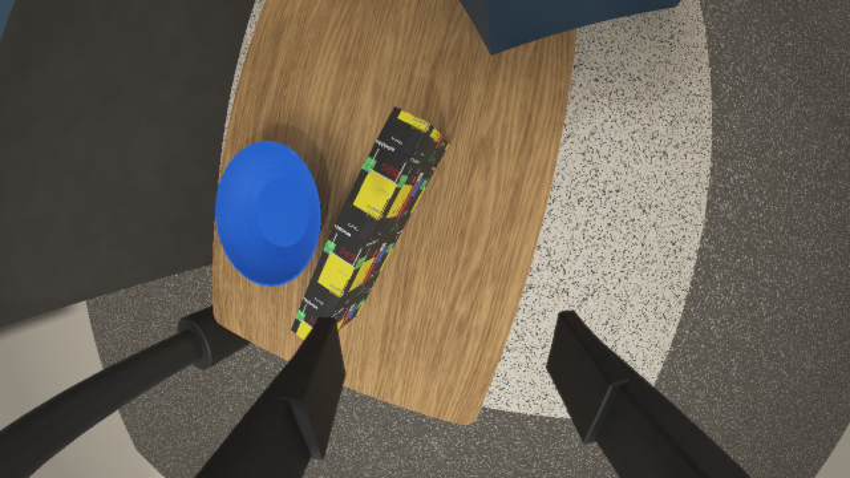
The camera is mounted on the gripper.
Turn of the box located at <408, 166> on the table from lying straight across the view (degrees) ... 61 degrees
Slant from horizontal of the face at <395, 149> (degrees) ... 0 degrees
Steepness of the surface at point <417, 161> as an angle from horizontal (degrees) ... 90 degrees
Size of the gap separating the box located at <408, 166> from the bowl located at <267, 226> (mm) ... 27 mm
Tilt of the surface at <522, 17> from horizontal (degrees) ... 90 degrees
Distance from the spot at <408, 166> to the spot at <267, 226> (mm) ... 207 mm
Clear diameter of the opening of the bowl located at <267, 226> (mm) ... 142 mm
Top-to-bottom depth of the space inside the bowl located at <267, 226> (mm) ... 34 mm
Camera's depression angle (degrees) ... 75 degrees
